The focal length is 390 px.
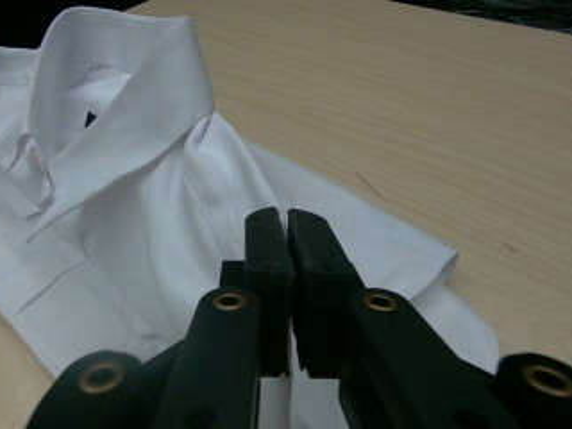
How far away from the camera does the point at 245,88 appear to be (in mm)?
366

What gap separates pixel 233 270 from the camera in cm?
8.9

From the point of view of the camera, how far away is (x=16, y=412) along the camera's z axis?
173 millimetres

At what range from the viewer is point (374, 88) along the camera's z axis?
35.7cm

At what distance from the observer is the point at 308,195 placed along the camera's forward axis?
0.265 metres

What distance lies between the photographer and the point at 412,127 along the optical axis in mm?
315

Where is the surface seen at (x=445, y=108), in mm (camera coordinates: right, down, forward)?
(130, -88, 333)

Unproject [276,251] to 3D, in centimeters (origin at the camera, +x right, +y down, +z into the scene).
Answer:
(-0.2, 0.8, 8.3)

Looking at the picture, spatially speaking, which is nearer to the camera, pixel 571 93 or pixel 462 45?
pixel 571 93

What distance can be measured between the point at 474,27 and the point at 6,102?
454 mm

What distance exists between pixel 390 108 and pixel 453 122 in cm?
5.0

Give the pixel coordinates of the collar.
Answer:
(111, 99)

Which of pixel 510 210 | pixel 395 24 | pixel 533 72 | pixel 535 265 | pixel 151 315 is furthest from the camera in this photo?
pixel 395 24

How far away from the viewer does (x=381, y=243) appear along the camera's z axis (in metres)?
0.232

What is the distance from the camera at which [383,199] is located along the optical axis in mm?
263

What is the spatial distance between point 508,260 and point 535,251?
0.018m

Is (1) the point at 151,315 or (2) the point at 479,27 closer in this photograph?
(1) the point at 151,315

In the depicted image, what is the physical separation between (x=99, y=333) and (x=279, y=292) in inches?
6.55
